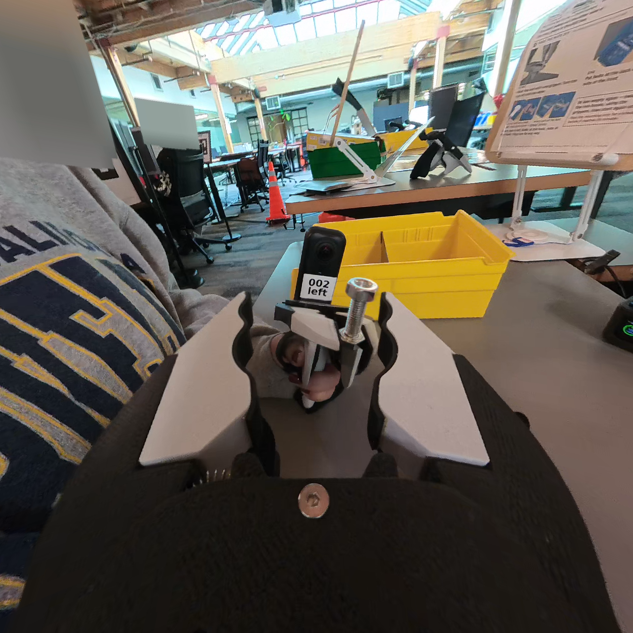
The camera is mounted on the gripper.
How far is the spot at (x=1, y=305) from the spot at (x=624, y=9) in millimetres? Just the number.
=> 809
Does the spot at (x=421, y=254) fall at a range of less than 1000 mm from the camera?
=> yes
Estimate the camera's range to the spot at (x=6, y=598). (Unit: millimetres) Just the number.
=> 119
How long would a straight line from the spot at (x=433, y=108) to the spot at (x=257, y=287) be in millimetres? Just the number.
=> 2112
